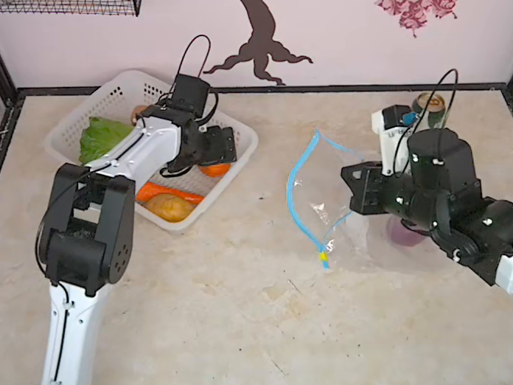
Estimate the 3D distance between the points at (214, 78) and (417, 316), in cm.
67.2
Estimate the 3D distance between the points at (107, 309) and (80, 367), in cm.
28.8
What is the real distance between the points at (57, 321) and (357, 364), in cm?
48.8
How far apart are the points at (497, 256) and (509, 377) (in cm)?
42.2
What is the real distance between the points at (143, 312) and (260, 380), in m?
0.229
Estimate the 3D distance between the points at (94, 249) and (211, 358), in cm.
36.5
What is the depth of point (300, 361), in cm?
85.6
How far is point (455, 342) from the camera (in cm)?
87.8
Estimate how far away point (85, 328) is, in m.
0.626
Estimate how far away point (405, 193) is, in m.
0.670
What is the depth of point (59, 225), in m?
0.613
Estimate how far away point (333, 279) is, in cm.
94.5
